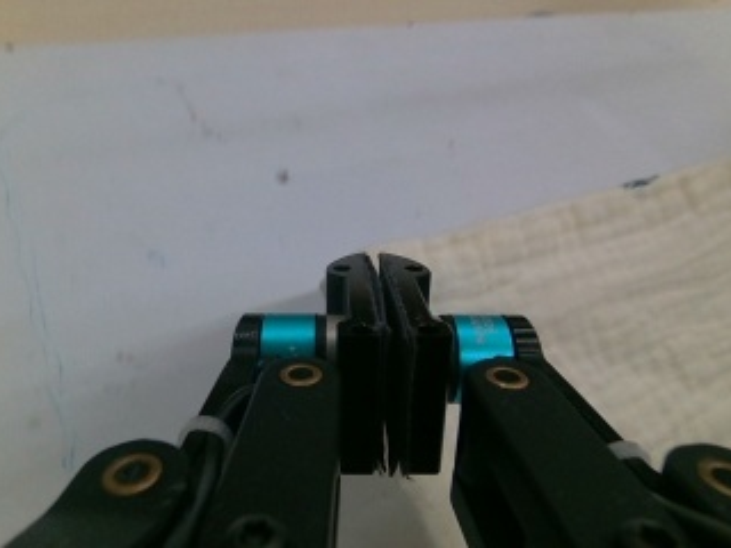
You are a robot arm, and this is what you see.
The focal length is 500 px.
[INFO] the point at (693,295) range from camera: 21.2 centimeters.
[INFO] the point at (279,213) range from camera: 17.9 centimeters.
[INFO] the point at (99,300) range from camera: 14.1 centimeters.
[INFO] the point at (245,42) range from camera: 23.2 centimeters.
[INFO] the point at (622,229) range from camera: 22.1 centimeters.
